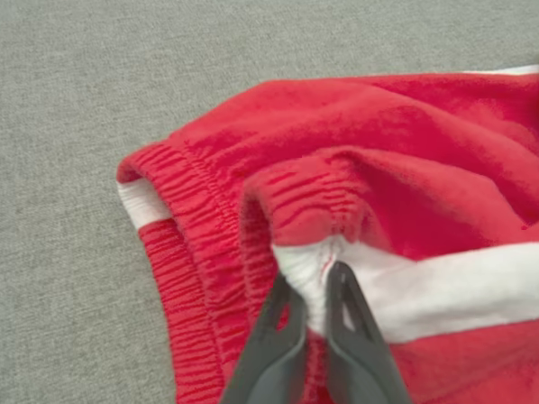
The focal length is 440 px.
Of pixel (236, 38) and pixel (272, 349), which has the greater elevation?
pixel (272, 349)
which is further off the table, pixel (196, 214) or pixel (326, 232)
pixel (326, 232)
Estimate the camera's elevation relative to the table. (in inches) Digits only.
5.5
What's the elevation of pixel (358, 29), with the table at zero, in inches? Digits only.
0.0
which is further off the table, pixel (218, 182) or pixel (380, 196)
pixel (380, 196)
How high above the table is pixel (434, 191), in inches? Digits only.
2.1
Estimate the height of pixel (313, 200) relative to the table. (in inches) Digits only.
2.4
